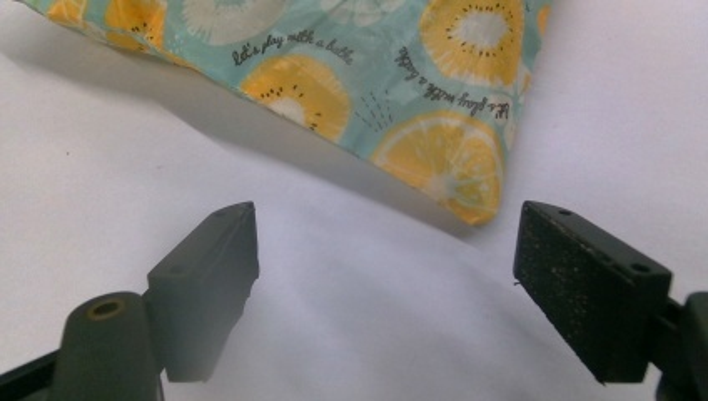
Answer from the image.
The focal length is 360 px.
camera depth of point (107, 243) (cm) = 14.6
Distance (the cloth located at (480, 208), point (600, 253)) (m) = 0.057
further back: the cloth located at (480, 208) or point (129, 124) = point (129, 124)
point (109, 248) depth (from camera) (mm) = 144
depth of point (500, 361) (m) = 0.106
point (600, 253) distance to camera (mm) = 68
